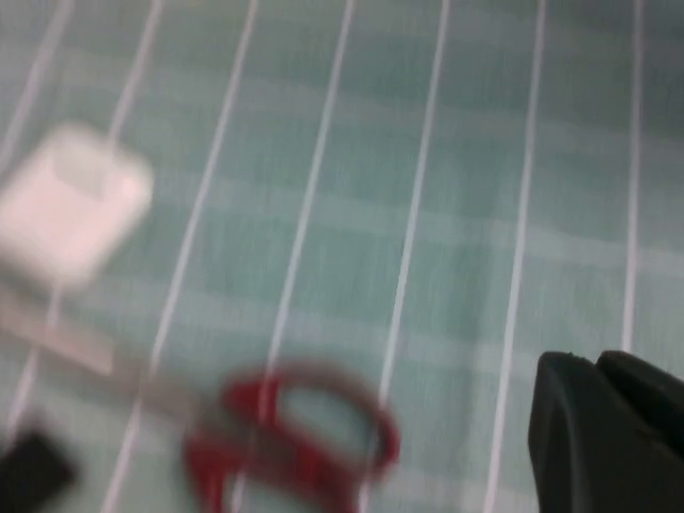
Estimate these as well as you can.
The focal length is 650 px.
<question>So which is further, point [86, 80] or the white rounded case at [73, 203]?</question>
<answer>Point [86, 80].</answer>
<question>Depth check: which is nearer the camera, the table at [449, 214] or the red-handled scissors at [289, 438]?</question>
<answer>The red-handled scissors.</answer>
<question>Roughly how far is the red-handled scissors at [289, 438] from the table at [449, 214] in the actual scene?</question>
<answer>105 mm.</answer>
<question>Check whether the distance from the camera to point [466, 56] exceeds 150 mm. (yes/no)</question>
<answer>Yes.</answer>
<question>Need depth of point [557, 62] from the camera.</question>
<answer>275 mm.</answer>
